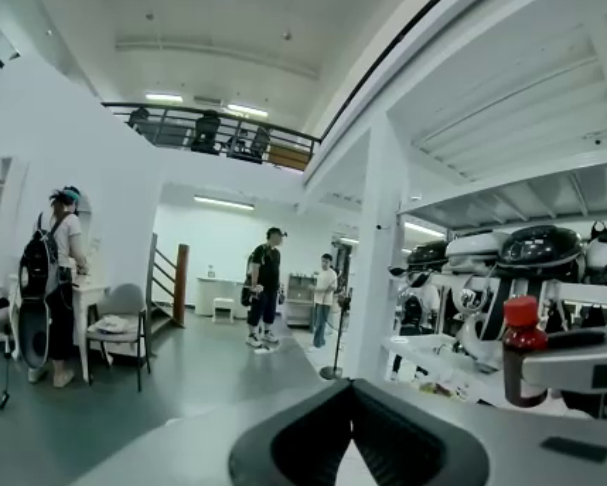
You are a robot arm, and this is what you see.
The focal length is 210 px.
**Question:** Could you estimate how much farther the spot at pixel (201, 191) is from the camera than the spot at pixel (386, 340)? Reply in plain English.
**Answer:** The additional distance from the camera to the spot at pixel (201, 191), beyond the spot at pixel (386, 340), is 3.40 meters.

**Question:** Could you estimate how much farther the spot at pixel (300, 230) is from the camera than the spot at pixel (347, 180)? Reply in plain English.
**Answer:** The additional distance from the camera to the spot at pixel (300, 230), beyond the spot at pixel (347, 180), is 2.14 meters.

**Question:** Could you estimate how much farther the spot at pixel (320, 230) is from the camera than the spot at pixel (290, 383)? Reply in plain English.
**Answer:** The additional distance from the camera to the spot at pixel (320, 230), beyond the spot at pixel (290, 383), is 3.11 meters.

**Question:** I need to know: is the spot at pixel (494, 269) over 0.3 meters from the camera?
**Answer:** Yes.

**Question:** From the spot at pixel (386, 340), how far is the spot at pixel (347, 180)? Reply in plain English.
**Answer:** The distance from the spot at pixel (386, 340) to the spot at pixel (347, 180) is 2.22 meters.

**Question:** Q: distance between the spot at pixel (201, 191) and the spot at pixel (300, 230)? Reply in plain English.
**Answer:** A string stretched from the spot at pixel (201, 191) to the spot at pixel (300, 230) would measure 2.32 meters.

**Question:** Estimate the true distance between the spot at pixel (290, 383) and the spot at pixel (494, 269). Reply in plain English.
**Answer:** The vector from the spot at pixel (290, 383) to the spot at pixel (494, 269) has a length of 2.12 meters.

